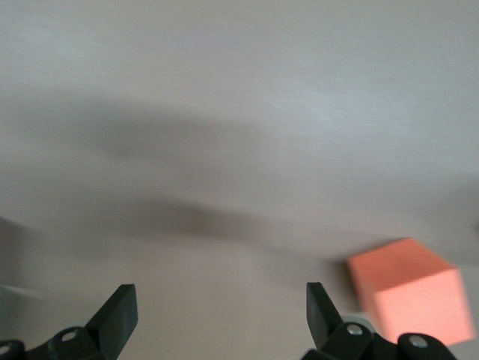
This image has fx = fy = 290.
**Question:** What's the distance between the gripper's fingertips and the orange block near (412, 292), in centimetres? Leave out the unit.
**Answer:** 14.6

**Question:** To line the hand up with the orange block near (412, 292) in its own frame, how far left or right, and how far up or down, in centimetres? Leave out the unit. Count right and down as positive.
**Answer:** 13.7, 2.7

